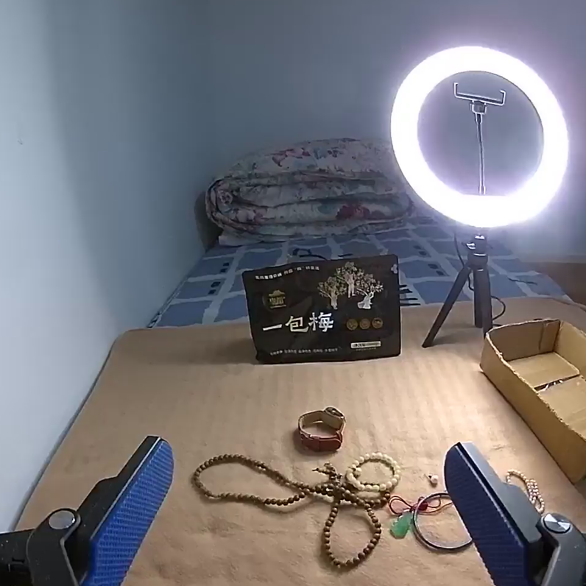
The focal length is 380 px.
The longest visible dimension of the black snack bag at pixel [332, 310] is 23.6 cm.
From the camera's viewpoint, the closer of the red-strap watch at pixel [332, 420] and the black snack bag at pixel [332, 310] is the red-strap watch.
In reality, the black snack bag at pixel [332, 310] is 15.9 cm wide.
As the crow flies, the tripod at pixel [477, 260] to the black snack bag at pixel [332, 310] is 24.1 cm.
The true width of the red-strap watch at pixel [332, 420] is 5.7 cm.
